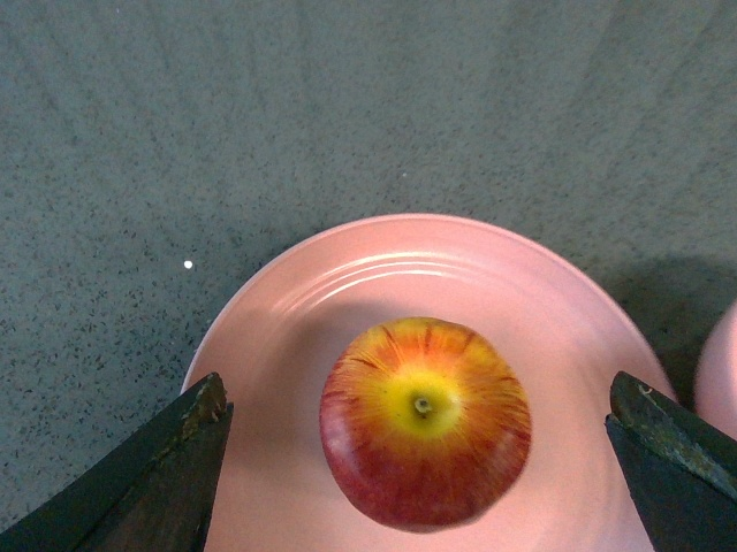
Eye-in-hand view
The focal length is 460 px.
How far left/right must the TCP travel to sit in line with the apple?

0.8cm right

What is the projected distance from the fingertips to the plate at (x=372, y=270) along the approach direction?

12.3cm

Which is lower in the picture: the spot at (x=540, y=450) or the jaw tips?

the spot at (x=540, y=450)

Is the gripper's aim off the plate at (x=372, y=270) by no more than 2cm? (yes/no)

no

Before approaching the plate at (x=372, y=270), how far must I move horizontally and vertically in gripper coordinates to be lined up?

0.6cm left, 4.0cm down

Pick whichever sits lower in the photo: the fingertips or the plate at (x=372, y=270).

the fingertips

